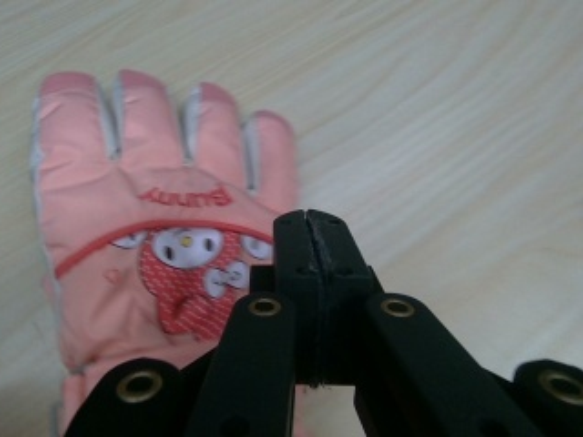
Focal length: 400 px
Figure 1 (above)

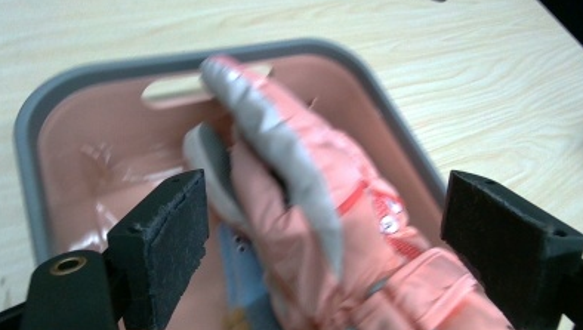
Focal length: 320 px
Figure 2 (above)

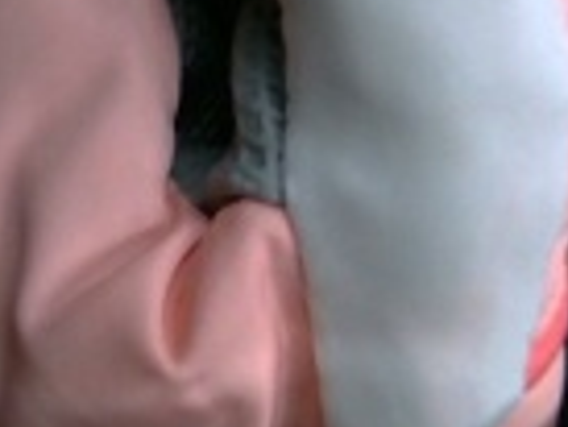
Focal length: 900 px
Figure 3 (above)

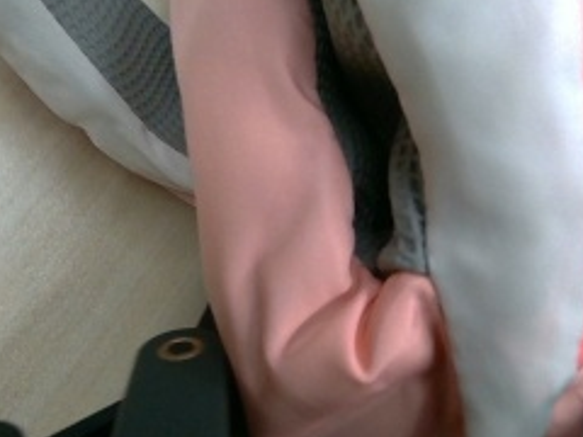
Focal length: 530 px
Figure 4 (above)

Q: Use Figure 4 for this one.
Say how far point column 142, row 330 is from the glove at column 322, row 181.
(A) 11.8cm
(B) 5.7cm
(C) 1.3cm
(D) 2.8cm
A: B
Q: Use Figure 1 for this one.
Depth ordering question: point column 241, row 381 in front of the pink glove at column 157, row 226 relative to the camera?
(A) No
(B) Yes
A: B
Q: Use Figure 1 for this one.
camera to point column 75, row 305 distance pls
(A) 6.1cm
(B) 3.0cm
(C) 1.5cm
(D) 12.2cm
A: D
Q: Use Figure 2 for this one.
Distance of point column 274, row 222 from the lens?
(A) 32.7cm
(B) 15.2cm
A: B
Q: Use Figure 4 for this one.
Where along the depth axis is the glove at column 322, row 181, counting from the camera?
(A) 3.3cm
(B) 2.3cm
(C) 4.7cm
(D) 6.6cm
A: D
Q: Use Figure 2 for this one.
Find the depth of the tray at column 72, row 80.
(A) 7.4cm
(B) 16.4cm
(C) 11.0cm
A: B
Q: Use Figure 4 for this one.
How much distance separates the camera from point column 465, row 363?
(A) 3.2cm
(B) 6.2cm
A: B
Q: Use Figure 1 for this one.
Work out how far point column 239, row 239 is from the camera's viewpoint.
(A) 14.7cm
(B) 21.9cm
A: A
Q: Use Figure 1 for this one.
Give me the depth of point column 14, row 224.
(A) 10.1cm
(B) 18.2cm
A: B
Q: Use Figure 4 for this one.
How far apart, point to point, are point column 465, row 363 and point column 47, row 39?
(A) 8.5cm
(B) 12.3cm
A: A
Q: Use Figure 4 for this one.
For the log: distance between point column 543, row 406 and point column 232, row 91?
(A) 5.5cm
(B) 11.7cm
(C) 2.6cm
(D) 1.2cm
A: A
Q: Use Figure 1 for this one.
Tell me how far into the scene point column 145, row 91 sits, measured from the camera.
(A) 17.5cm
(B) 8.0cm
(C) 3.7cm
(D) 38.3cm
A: A
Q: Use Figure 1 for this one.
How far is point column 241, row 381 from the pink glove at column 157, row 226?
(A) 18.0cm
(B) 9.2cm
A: B
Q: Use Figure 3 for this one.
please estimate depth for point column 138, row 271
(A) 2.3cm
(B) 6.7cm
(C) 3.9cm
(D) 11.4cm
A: B
